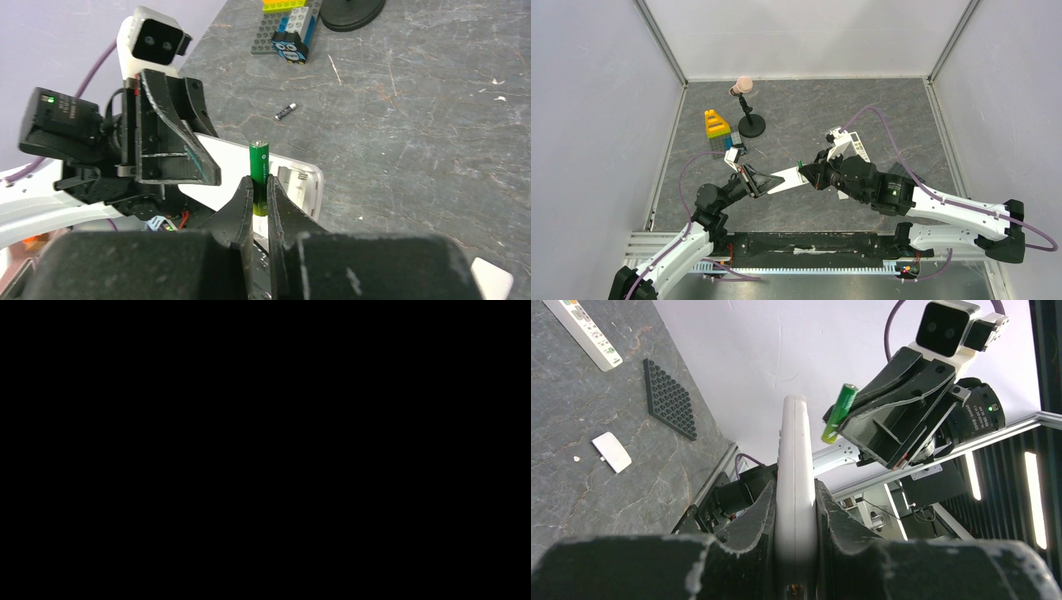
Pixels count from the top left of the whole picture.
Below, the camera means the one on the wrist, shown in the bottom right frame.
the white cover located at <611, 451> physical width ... 3.4 centimetres
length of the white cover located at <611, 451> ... 5.0 centimetres
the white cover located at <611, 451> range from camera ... 33.7 centimetres
